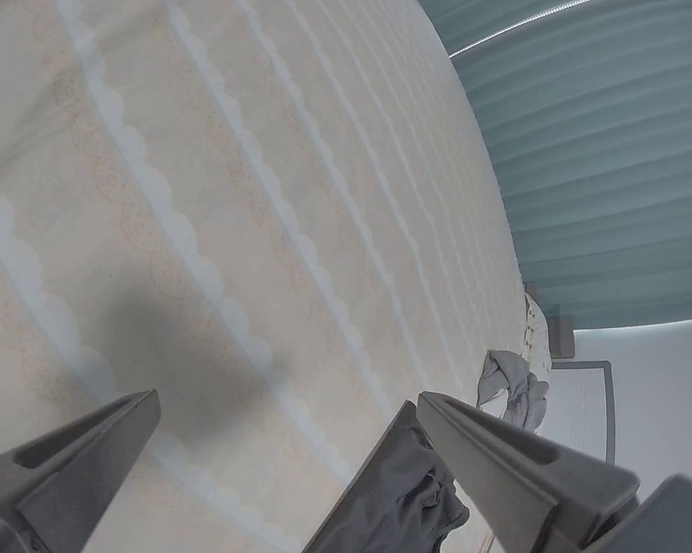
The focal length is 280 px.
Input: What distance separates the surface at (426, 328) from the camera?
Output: 0.355 m
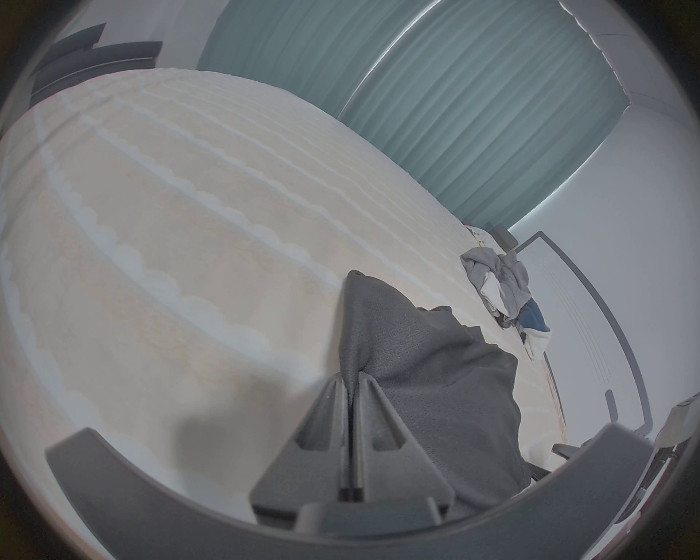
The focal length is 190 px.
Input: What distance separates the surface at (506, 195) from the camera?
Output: 1.227 m
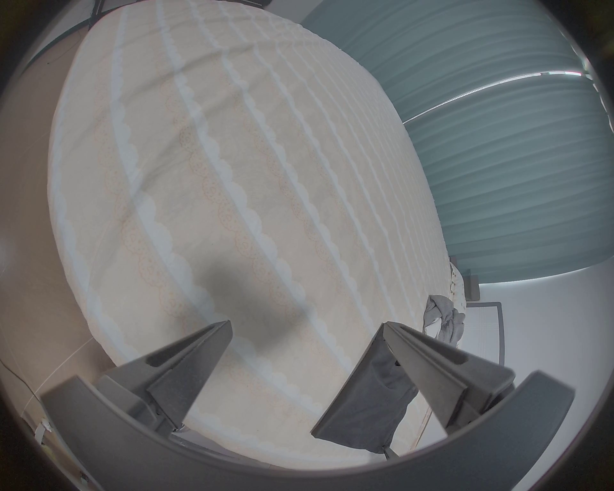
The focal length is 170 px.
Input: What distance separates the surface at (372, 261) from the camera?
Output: 0.277 m
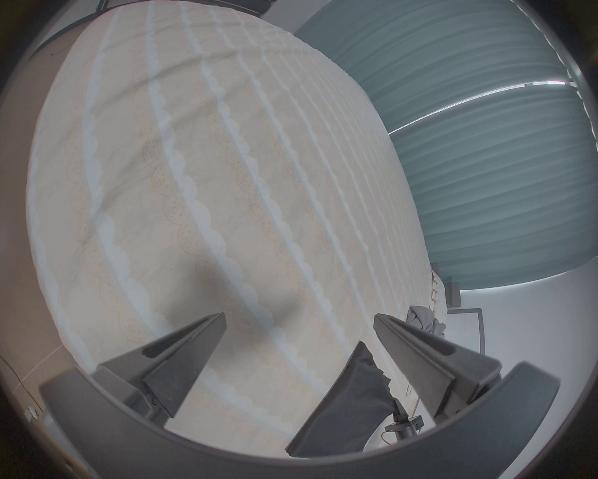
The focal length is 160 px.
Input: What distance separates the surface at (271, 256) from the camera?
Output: 0.171 m
